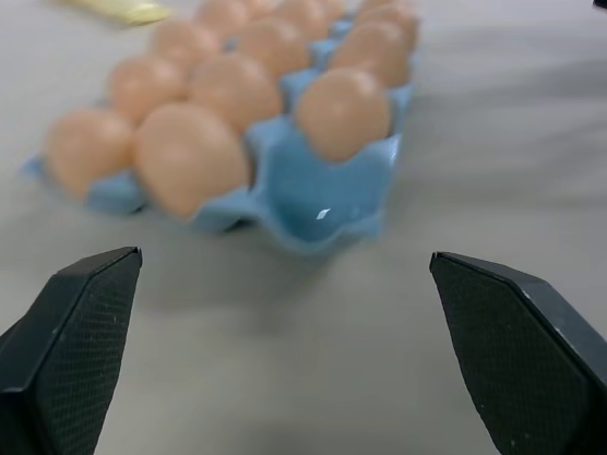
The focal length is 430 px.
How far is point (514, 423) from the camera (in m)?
0.07
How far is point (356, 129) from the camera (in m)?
0.17
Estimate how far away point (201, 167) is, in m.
0.15
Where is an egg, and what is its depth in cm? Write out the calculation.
Location: (190, 159)
Endpoints: (142, 181), (232, 130)
Apparent size = sqrt((232 - 142)^2 + (181 - 130)^2) = 103 px
Actual size ≈ 3.9 cm
Distance = focal length * actual size / apparent size = 430 * 3.9 / 103 = 16.3 cm
